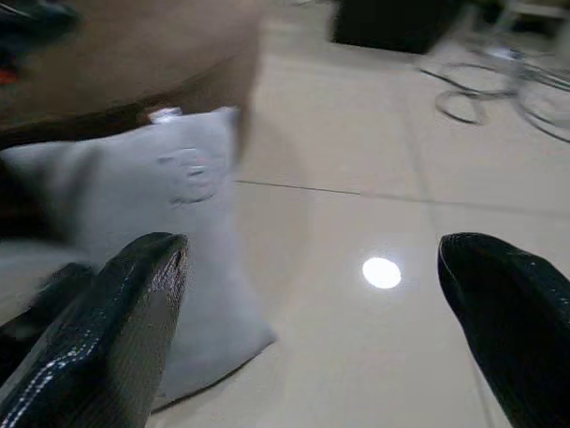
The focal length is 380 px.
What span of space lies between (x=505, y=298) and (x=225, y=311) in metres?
0.49

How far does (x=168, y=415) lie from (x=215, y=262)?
241 millimetres

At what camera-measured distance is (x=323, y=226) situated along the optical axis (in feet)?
2.67

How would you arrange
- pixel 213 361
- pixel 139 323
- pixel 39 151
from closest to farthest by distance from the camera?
1. pixel 139 323
2. pixel 39 151
3. pixel 213 361

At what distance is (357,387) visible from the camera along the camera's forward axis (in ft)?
1.96

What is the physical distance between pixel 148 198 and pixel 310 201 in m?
0.45

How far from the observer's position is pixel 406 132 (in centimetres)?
102.5

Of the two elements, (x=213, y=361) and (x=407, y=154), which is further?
(x=407, y=154)

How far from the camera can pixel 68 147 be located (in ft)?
1.45

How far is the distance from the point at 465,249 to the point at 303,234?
705mm

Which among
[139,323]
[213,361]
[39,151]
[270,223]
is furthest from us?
[270,223]

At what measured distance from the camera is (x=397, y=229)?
82.2 centimetres

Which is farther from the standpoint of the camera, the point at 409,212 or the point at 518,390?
the point at 409,212

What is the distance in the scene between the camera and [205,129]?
0.49m

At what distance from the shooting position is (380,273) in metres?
0.75

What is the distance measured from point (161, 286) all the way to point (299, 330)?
23.61 inches

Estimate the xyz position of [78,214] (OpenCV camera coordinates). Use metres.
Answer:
(-0.240, 0.001, 0.444)

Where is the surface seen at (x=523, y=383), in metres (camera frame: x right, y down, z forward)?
(0.044, 0.031, 0.071)

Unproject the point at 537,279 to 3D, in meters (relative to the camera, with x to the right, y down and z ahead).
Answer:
(0.047, 0.012, 0.071)

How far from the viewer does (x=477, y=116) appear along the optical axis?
1.11 m

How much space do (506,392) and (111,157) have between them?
458mm

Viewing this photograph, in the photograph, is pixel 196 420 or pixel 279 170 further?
pixel 279 170

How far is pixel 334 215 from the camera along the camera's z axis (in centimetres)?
83.1
